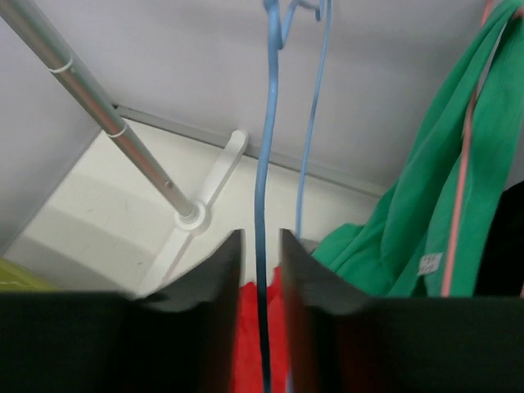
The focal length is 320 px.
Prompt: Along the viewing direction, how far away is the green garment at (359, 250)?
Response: 40.2 centimetres

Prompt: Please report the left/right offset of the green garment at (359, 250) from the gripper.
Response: Right 12.2 centimetres

